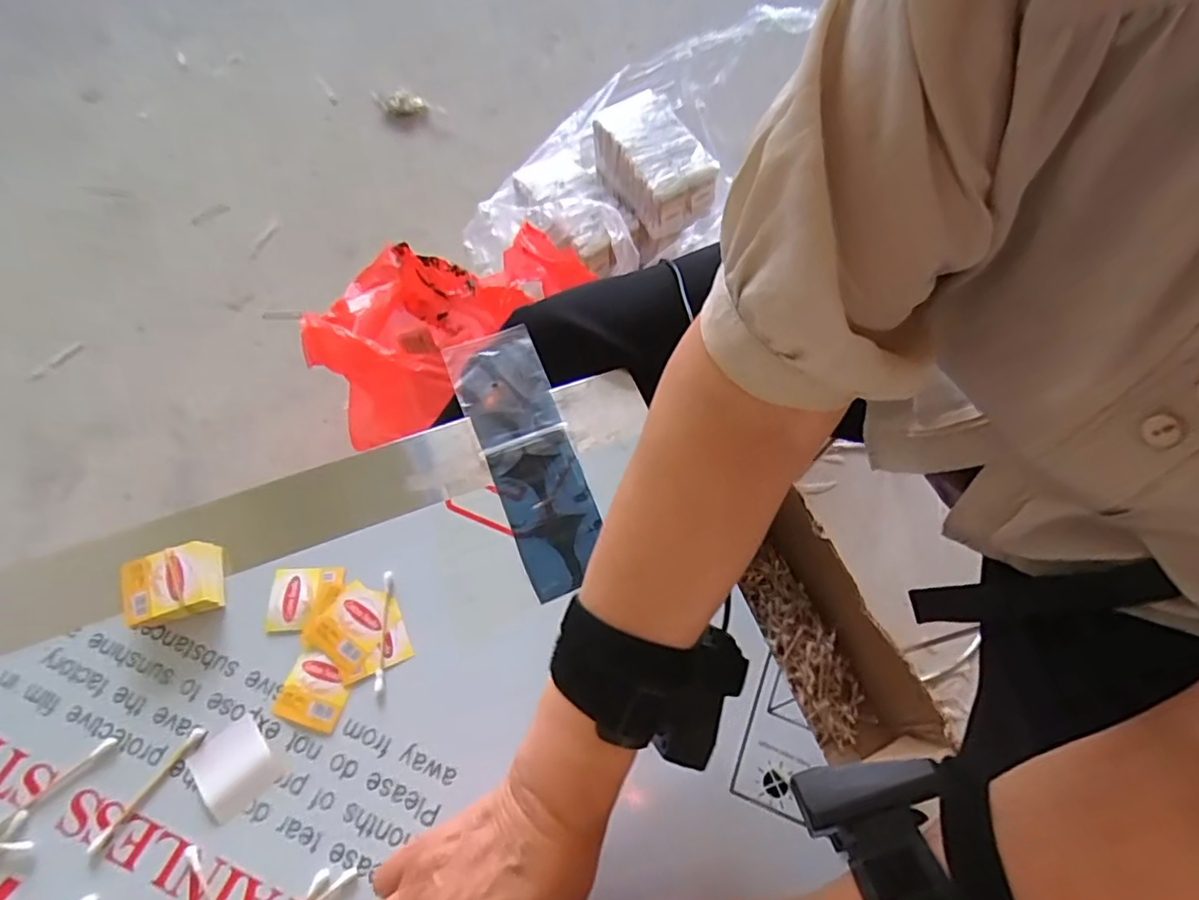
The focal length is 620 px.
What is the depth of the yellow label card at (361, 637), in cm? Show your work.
Edges: (344, 586), (412, 655)
Physical span ≈ 6.0 cm
Span in pixels = √((412 − 344)² + (655 − 586)²) = 97 px
Depth = focal length × physical span ÷ span in pixels = 620 × 6.0 ÷ 97 = 38.4 cm
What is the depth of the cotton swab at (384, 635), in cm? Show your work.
Edges: (390, 570), (378, 699)
Physical span ≈ 8.0 cm
Span in pixels = √((390 − 378)² + (699 − 570)²) = 130 px
Depth = focal length × physical span ÷ span in pixels = 620 × 8.0 ÷ 130 = 38.2 cm
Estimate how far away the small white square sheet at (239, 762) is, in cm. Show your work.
Edges: (198, 793), (271, 748)
Physical span ≈ 4.9 cm
Span in pixels = √((271 − 198)² + (793 − 748)²) = 86 px
Depth = focal length × physical span ÷ span in pixels = 620 × 4.9 ÷ 86 = 35.3 cm
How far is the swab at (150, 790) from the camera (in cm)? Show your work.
Edges: (203, 729), (87, 856)
Physical span ≈ 9.6 cm
Span in pixels = √((203 − 87)² + (856 − 729)²) = 172 px
Depth = focal length × physical span ÷ span in pixels = 620 × 9.6 ÷ 172 = 34.6 cm
